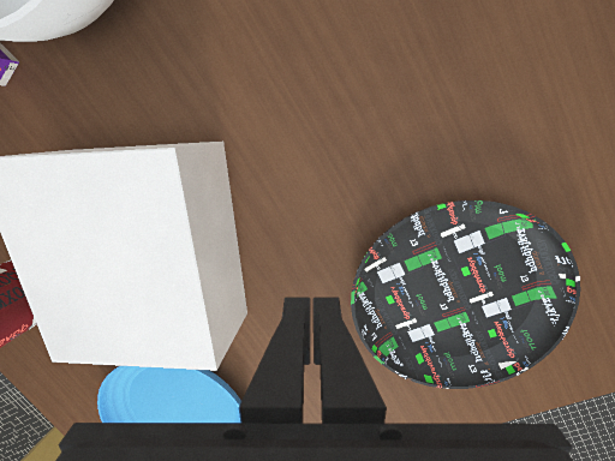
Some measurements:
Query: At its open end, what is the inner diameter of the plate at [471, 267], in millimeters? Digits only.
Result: 143
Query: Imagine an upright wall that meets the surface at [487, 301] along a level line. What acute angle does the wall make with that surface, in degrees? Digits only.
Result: 90
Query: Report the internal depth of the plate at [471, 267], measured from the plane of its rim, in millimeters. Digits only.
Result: 14
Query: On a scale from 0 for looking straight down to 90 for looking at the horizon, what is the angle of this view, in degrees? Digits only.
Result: 20
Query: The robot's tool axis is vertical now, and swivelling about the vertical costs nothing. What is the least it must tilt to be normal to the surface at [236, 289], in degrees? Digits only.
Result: 90
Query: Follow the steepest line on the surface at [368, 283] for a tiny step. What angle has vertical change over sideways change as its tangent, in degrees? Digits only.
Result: 28
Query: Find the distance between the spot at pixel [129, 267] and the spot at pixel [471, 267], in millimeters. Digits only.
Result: 223
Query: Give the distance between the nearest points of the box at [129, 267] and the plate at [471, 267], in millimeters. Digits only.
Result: 86
